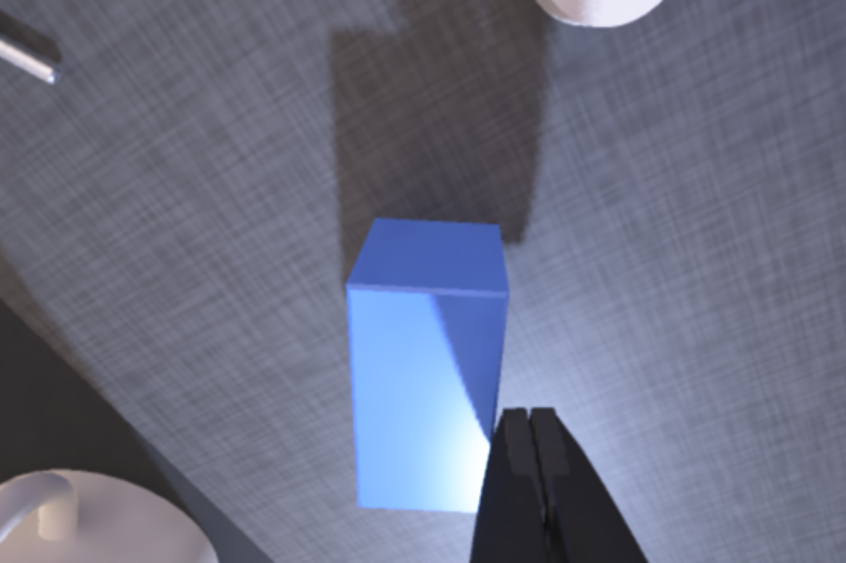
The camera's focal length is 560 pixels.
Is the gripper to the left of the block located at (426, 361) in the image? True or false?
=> false
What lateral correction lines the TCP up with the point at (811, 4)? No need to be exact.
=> Estimate: 6 cm to the right.
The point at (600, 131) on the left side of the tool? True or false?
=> false
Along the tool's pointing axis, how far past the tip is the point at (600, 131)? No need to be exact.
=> The point at (600, 131): 4 cm.
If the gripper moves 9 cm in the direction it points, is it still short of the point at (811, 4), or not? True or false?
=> false
